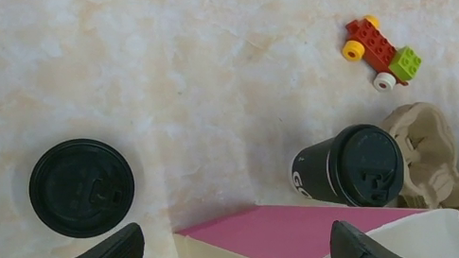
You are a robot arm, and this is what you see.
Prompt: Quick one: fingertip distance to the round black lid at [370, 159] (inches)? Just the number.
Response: 11.7

